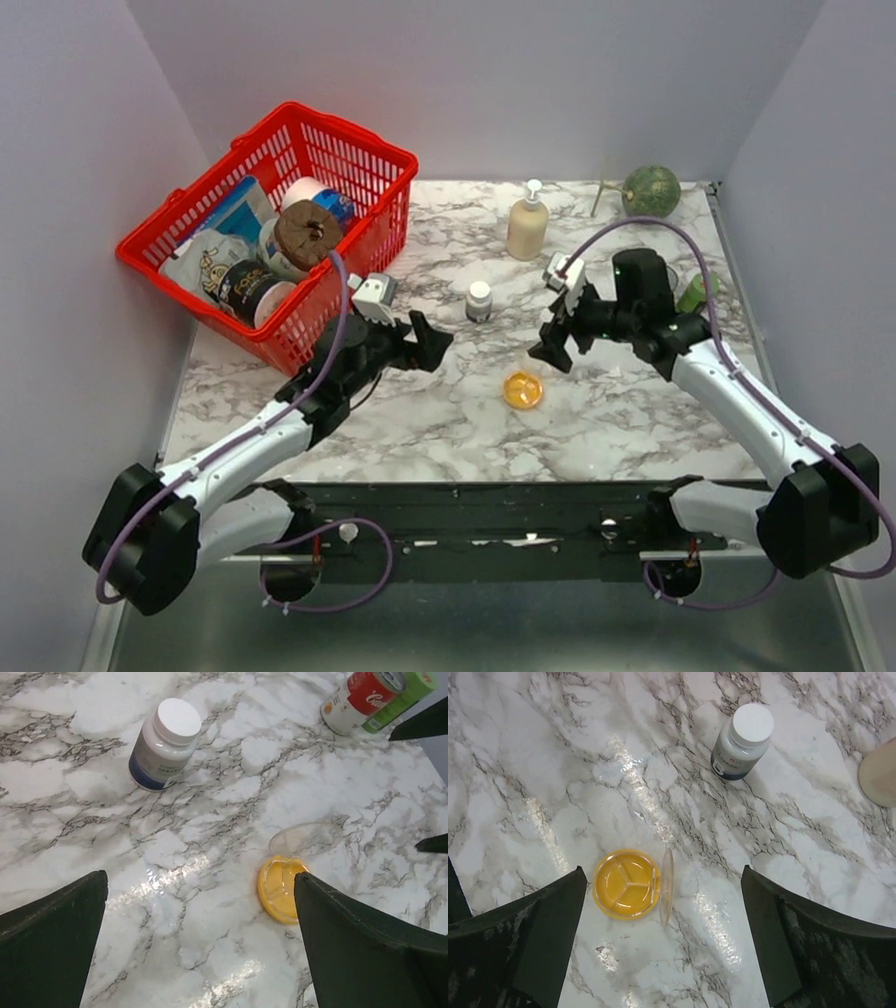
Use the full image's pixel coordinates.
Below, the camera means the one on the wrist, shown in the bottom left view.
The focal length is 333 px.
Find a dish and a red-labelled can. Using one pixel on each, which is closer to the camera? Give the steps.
Dish: pixel (281, 890), depth ≈ 35.6 cm
Red-labelled can: pixel (360, 693), depth ≈ 45.6 cm
Compare the depths: 35.6 < 45.6
Closer to the camera: dish
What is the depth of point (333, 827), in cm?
43.7
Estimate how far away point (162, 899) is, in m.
0.302
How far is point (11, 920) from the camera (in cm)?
9.1
